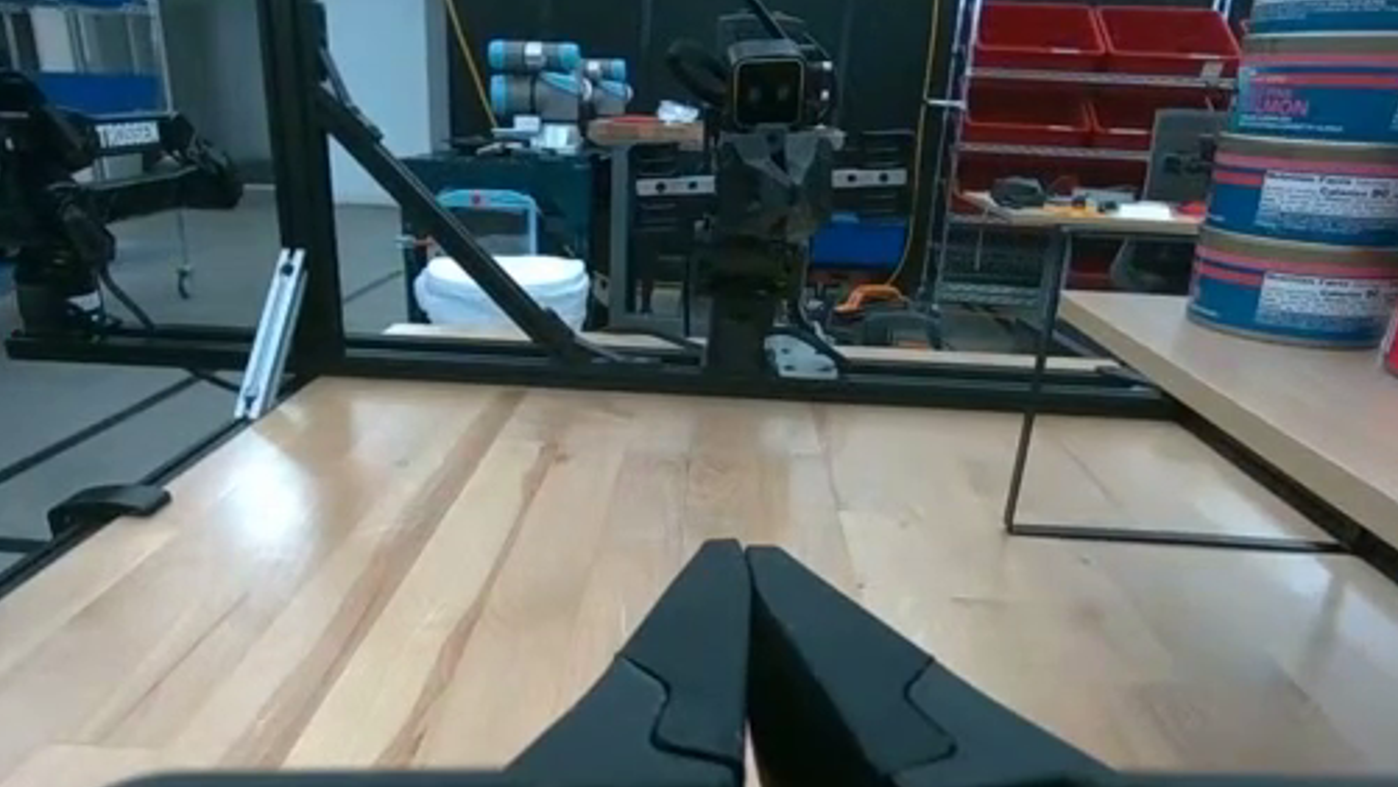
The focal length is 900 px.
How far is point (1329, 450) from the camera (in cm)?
27.0
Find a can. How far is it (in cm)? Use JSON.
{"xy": [1312, 191], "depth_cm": 37.1}
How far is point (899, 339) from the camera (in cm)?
226.8
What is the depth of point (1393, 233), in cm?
36.9
